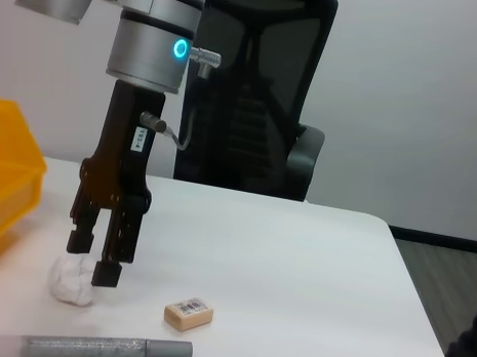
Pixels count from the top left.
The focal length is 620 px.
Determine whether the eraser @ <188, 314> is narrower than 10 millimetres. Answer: No.
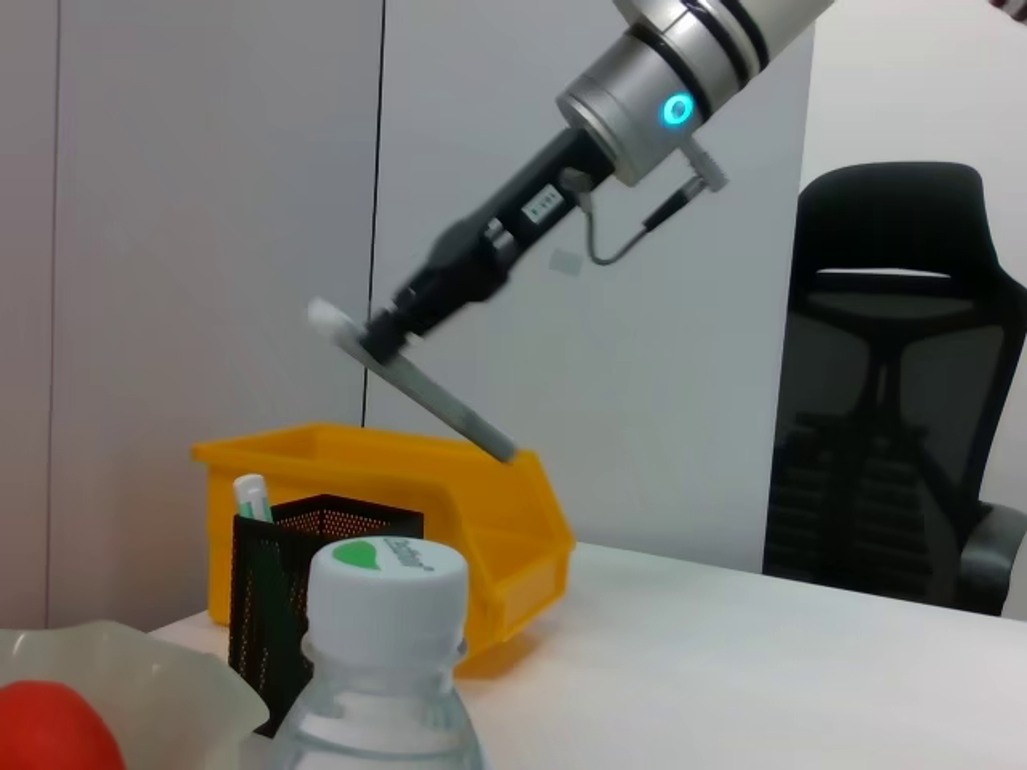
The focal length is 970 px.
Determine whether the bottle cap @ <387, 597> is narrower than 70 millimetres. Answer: Yes.
